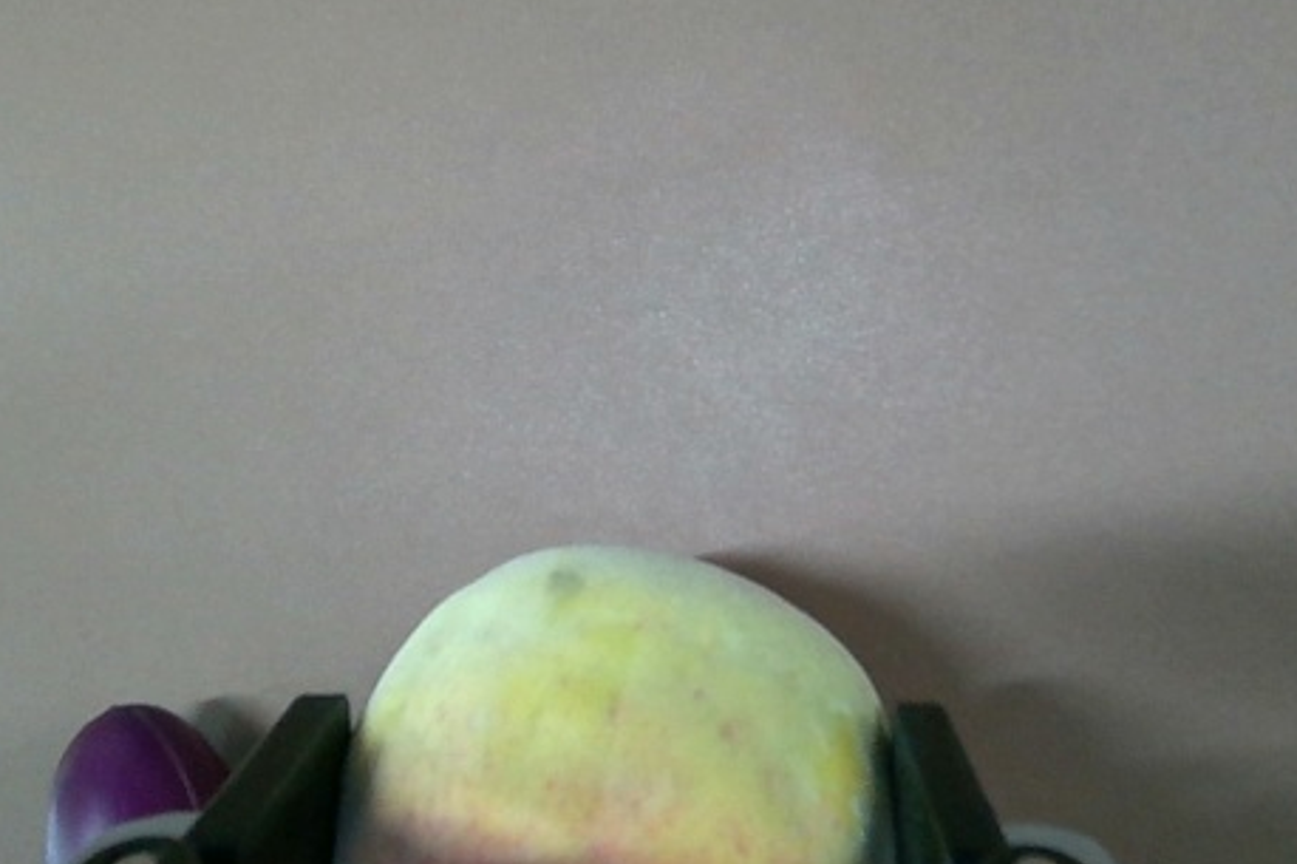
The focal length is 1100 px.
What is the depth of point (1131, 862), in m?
0.170
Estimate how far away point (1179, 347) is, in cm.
17.4
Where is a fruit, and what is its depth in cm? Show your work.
Position in the image: (615, 805)
Edges: (349, 781), (882, 781)
Size in pixels = 882 - 349 = 533 px
Real size ≈ 6.8 cm
Depth = focal length × real size / size in pixels = 1100 × 6.8 / 533 = 14.0 cm
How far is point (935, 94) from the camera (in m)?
0.190
